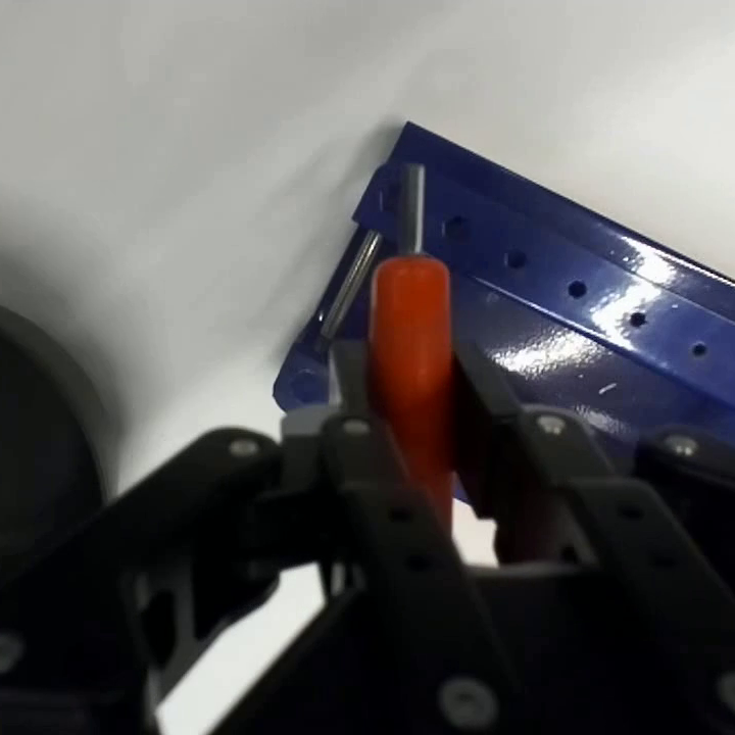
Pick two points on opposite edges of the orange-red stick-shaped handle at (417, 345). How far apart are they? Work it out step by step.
Physical size ≈ 1.7 cm
Edges: (369, 347), (451, 345)
Apparent size = √((451 − 369)² + (347 − 345)²) = 82 px
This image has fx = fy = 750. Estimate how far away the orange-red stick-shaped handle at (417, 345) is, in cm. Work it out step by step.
Distance from the camera = focal length × physical size / apparent size = 750 × 1.7 / 82 = 15.5 cm
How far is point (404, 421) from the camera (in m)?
0.150
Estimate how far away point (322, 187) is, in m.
0.334
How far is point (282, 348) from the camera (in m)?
0.352
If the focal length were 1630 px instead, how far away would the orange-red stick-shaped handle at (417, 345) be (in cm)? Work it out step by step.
Distance from the camera = focal length × physical size / apparent size = 1630 × 1.7 / 82 = 33.8 cm
